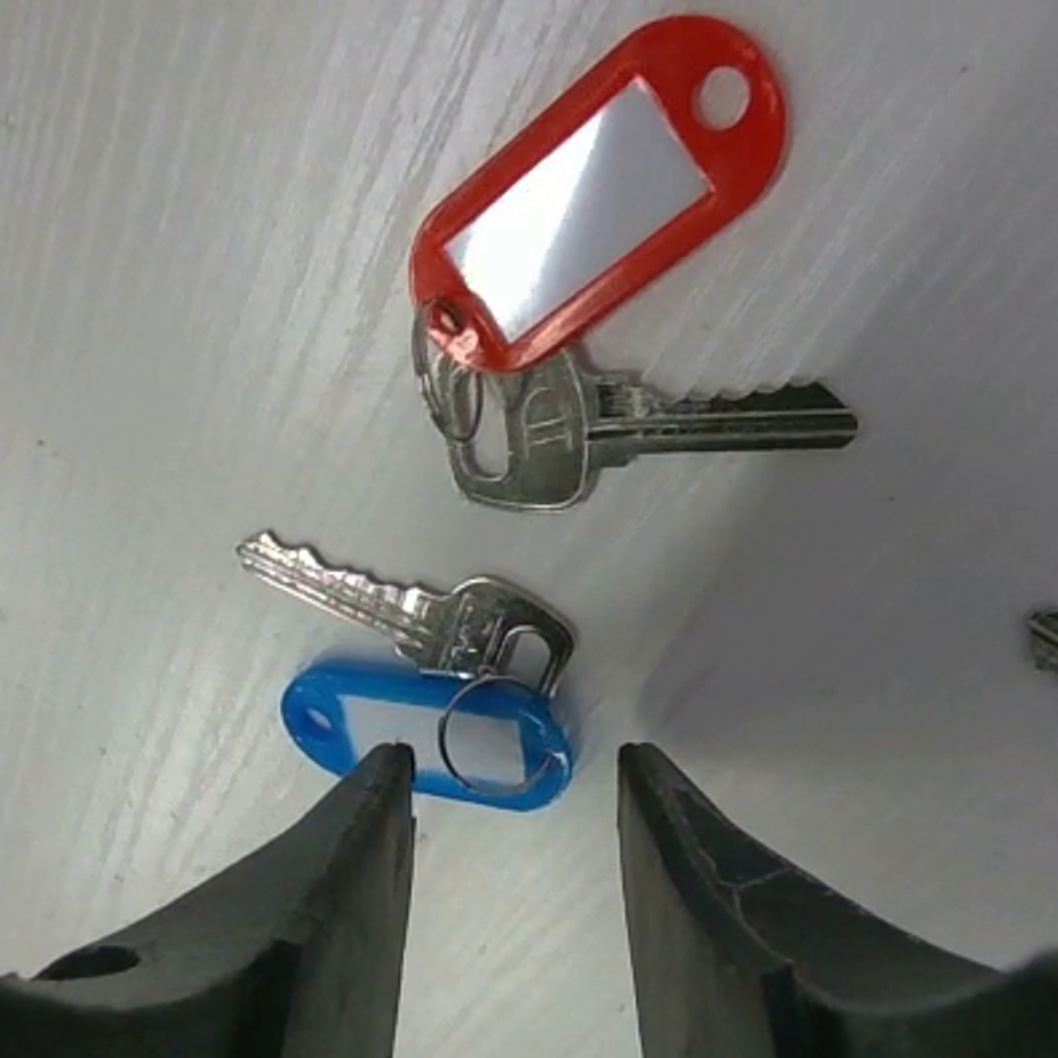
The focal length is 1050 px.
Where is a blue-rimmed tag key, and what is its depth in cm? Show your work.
Location: (490, 746)
Opposite edges: (284, 699), (573, 757)
Size in pixels = sqrt((573 - 284)^2 + (757 - 699)^2) = 295 px
True size ≈ 4.8 cm
Distance from the camera = focal length * true size / size in pixels = 1050 * 4.8 / 295 = 17.1 cm
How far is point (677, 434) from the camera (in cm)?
13.0
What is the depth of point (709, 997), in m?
0.081
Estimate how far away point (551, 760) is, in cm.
15.9
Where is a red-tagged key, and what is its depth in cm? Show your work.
Location: (655, 148)
Opposite edges: (438, 343), (763, 53)
Size in pixels = sqrt((763 - 438)^2 + (343 - 53)^2) = 436 px
True size ≈ 4.9 cm
Distance from the camera = focal length * true size / size in pixels = 1050 * 4.9 / 436 = 11.8 cm
